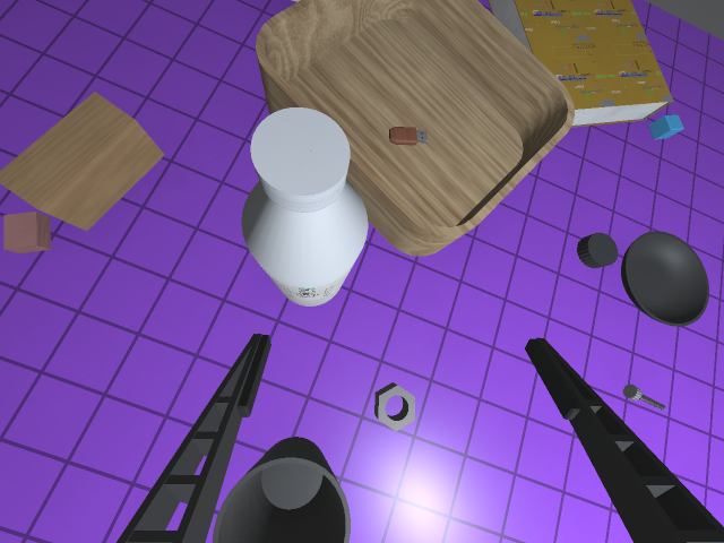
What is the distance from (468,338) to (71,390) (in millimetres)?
340

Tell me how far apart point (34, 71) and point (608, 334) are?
624 mm

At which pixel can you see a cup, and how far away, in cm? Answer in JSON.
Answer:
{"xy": [285, 500], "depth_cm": 24.2}

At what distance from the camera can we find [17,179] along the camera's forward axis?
0.712ft

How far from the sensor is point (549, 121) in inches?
12.15

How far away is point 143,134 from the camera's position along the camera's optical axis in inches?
9.92

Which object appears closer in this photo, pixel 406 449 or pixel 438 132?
pixel 406 449

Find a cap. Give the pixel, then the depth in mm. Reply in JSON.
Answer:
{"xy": [597, 250], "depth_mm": 322}

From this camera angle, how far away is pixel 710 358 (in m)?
0.334

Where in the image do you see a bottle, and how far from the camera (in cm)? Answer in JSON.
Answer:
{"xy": [303, 182], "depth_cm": 9.0}

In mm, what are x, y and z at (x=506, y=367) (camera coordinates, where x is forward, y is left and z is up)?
(296, -142, -94)

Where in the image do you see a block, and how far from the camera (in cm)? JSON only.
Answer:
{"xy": [83, 163], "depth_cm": 22.6}

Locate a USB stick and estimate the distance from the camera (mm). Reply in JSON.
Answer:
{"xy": [406, 136], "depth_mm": 318}

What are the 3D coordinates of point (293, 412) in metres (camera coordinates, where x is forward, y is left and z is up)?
(0.259, 0.059, -0.121)

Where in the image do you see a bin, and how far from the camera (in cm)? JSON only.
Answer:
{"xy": [419, 87], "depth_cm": 34.2}

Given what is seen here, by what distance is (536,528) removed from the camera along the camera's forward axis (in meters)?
0.270

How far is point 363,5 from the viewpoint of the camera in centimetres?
31.5

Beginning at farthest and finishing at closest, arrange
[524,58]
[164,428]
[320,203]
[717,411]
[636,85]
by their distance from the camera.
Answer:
[636,85]
[717,411]
[524,58]
[164,428]
[320,203]

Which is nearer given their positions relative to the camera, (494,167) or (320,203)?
(320,203)

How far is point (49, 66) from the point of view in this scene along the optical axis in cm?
28.6

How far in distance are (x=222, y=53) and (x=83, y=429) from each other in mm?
367

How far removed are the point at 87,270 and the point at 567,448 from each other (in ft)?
1.522

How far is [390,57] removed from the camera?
1.130 ft
